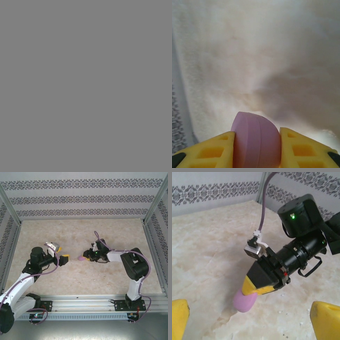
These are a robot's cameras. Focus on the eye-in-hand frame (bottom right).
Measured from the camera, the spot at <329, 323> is 72 mm away.
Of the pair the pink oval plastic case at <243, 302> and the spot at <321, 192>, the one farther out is the spot at <321, 192>.
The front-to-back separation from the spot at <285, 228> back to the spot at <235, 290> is 57 mm.
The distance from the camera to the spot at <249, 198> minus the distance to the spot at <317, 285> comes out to 389 mm.
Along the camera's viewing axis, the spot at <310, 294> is 401 mm out.
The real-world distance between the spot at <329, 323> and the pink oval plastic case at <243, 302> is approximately 224 mm.
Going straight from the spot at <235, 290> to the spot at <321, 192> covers 629 mm.
